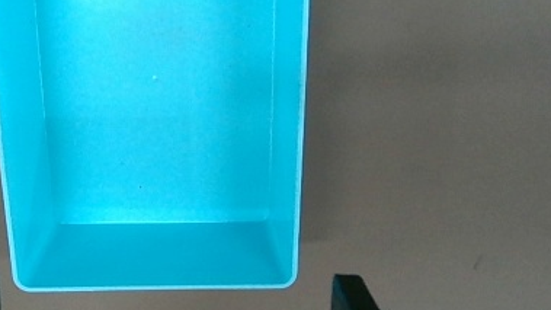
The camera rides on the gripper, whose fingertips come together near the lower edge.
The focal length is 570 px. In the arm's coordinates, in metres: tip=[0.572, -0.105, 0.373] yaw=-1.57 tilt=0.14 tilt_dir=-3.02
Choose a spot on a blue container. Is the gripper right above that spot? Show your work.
Blue container: pixel (0, 104)
Spot straight below the gripper: (182, 67)
Offset right in the image ≈ -0.142 m
Offset up in the image ≈ -0.008 m
Image right, in the arm's axes = (cos(yaw), sin(yaw)) = (cos(-1.57), sin(-1.57)) = (0.001, -1.000)
Image up, in the arm's axes = (-sin(yaw), cos(yaw)) = (1.000, 0.001)
Move = offset right * image right + offset up * image up = -0.142 * (0.001, -1.000) + (-0.008) * (1.000, 0.001) = (-0.008, 0.142) m
New position = tip + move = (0.572, -0.105) + (-0.008, 0.142) = (0.564, 0.037) m
Distance to move = sqrt((-0.008)^2 + 0.142^2) = 0.142 m
Lined up (within 0.02 m)? 0.142 >= 0.02, so no
